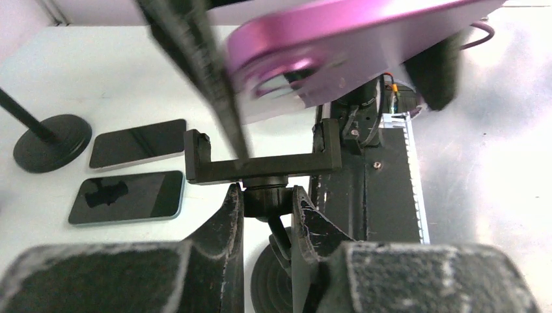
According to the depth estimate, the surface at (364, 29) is 0.058 m from the camera.
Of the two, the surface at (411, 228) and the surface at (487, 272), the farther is the surface at (411, 228).
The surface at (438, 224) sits 0.322 m from the camera.
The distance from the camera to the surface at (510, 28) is 0.526 m.
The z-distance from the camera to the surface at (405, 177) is 0.360 m.
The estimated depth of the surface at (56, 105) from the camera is 0.513 m.
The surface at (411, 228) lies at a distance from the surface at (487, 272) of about 0.325 m.
